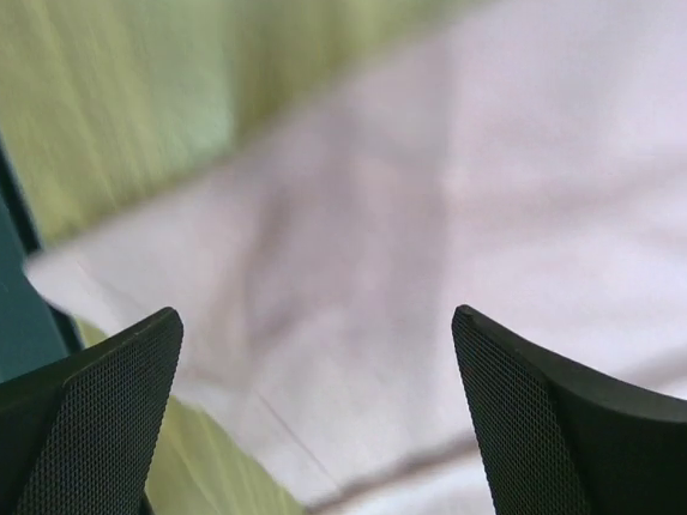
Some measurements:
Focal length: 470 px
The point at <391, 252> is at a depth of 21 cm.
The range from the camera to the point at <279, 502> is 30 cm.
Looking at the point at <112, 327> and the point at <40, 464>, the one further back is the point at <112, 327>.
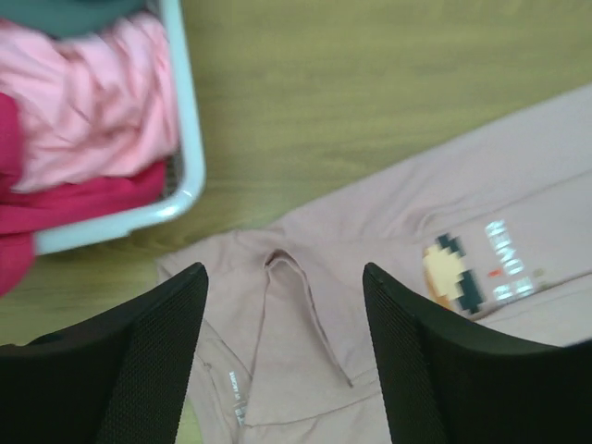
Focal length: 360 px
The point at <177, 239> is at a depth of 36 cm.
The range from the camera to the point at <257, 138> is 38 cm.
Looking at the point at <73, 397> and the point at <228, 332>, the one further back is the point at <228, 332>.
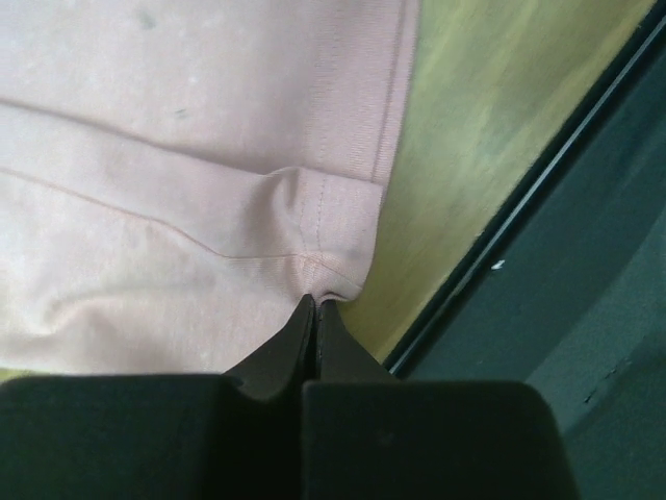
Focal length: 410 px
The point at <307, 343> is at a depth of 10 cm.
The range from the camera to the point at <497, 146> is 14 cm.
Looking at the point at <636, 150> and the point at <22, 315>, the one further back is the point at <22, 315>.
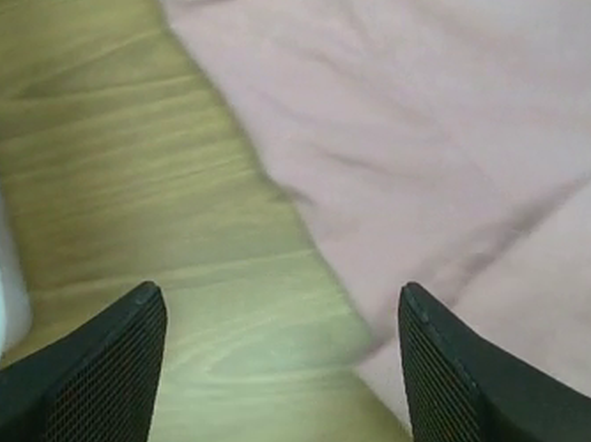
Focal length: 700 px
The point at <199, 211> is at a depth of 35 cm.
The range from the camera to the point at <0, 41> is 39 cm.
